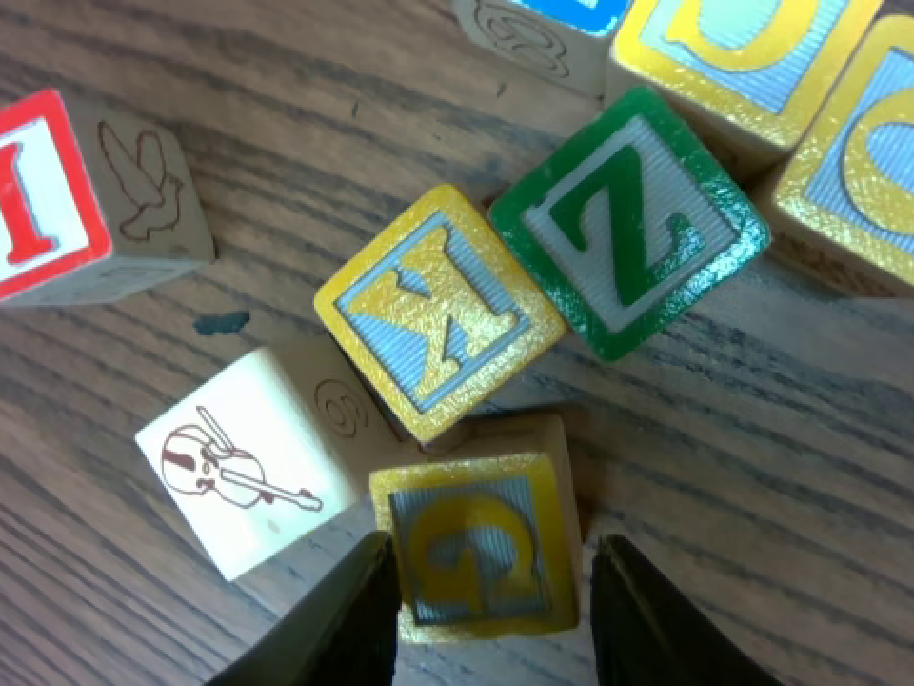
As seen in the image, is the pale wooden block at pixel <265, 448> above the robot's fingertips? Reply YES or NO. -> YES.
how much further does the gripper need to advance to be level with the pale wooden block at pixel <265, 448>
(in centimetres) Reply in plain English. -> Depth-wise, along the approach, the pale wooden block at pixel <265, 448> lies in front of the fingers by 1.3 cm.
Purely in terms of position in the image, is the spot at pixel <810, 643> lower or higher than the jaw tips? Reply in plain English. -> In the image, the spot at pixel <810, 643> appears lower than the jaw tips.
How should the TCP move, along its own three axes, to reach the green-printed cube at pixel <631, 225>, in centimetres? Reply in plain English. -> Measured from the fingertips in the gripper frame, the green-printed cube at pixel <631, 225> lies 2.0 cm right, 4.9 cm up and 1.7 cm forward.
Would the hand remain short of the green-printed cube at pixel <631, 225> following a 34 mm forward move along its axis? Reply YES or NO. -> NO
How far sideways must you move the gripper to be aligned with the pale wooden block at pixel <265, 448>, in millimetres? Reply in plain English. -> Lining my fingers up with the pale wooden block at pixel <265, 448> takes a sideways move of 37 mm left.
